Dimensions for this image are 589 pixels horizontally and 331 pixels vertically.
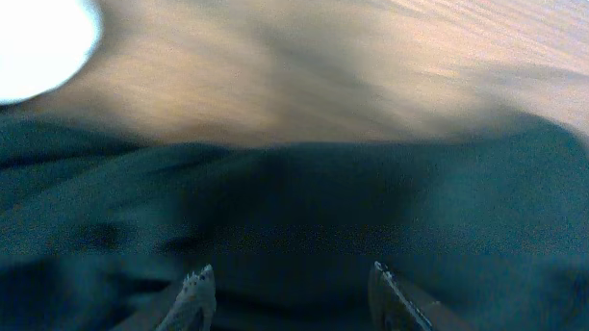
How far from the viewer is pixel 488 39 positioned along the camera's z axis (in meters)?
0.21

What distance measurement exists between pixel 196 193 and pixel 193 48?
0.09 meters

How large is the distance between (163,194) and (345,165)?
3.77 inches

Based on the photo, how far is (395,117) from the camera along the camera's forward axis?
188mm

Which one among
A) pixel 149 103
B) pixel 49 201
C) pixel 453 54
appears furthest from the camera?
pixel 453 54

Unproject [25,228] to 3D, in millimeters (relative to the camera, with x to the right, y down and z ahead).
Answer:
(-124, 29, 142)

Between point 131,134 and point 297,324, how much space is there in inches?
5.13

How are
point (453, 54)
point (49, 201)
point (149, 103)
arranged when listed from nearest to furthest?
1. point (49, 201)
2. point (149, 103)
3. point (453, 54)

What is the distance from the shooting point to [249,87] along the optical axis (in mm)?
180

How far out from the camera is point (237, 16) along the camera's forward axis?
0.19m

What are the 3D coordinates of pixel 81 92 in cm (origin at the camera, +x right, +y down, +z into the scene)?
(-11.5, -3.9, 16.6)

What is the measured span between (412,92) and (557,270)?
0.13m

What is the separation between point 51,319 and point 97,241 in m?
0.04

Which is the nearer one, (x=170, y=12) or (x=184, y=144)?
(x=184, y=144)

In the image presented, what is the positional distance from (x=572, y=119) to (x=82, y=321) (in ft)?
1.00

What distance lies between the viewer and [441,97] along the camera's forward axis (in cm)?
19.5

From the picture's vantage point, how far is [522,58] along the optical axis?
0.689 ft

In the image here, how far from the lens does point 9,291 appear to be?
0.444 feet

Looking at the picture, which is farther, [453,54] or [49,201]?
[453,54]

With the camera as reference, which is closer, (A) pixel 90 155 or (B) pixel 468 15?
(A) pixel 90 155

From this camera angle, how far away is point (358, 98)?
0.19 metres

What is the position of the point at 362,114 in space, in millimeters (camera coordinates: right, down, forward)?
(40, -30, 185)

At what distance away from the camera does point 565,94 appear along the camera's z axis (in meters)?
0.21
